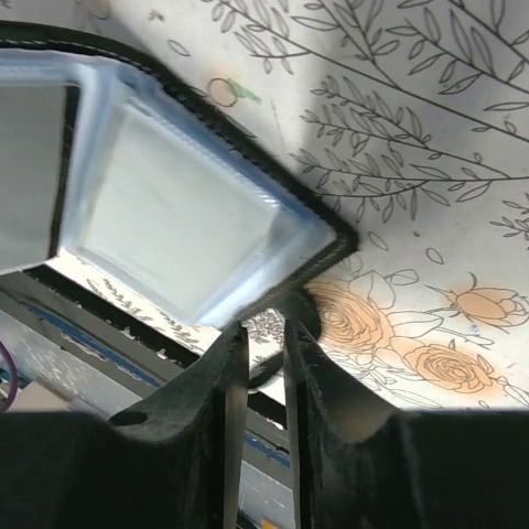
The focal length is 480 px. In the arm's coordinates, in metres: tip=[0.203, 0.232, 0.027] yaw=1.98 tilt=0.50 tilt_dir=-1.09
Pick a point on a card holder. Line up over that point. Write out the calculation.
Card holder: pixel (168, 109)
Spot straight below the gripper: (288, 292)
Offset right in the picture ≈ -0.038 m
Offset up in the picture ≈ 0.056 m
Picture right, in the arm's axes = (cos(yaw), sin(yaw)) = (cos(1.98), sin(1.98)) = (-0.398, 0.917)
Picture up, in the arm's axes = (-sin(yaw), cos(yaw)) = (-0.917, -0.398)
Move = offset right * picture right + offset up * picture up = -0.038 * (-0.398, 0.917) + 0.056 * (-0.917, -0.398) = (-0.036, -0.057) m
Target = tip + move = (0.203, 0.232) + (-0.036, -0.057) = (0.167, 0.175) m
Length of the move = sqrt((-0.036)^2 + (-0.057)^2) = 0.067 m
Lined up already (within 0.02 m)? 0.067 >= 0.02, so no
